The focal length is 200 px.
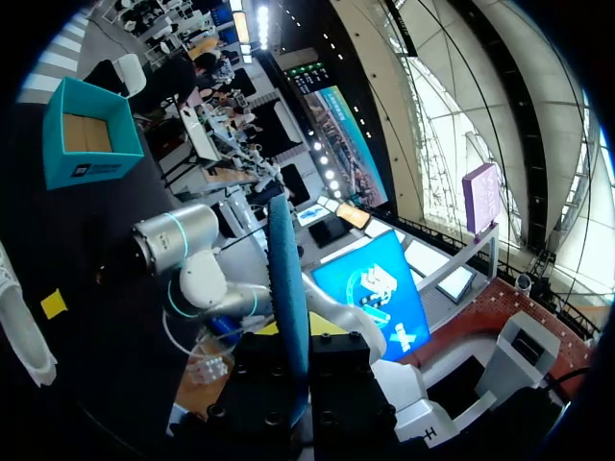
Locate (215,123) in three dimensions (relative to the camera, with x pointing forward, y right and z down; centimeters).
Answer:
(264.1, -142.3, -177.6)

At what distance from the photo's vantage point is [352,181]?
6031 mm

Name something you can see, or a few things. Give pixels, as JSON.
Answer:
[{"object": "insole", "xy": [285, 279]}]

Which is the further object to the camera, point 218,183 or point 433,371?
point 218,183

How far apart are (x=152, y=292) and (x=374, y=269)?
1.279 m

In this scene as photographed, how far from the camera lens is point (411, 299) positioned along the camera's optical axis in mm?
1322

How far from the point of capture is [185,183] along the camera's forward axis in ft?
7.280

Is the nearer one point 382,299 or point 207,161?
point 382,299

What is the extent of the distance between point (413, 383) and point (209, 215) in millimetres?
619

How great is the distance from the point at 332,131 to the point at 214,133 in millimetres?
4192

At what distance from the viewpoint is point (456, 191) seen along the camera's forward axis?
4.429 m

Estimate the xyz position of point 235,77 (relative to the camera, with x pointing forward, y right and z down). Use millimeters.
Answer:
(5272, -2468, -5608)

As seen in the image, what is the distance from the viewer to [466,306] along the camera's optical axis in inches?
71.87

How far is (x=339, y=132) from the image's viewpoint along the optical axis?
564.5cm

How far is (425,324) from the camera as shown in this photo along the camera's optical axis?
130.7 cm

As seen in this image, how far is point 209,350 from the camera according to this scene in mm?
1507

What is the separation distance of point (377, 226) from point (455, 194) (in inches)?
96.51

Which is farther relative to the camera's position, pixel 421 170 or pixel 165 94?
pixel 421 170
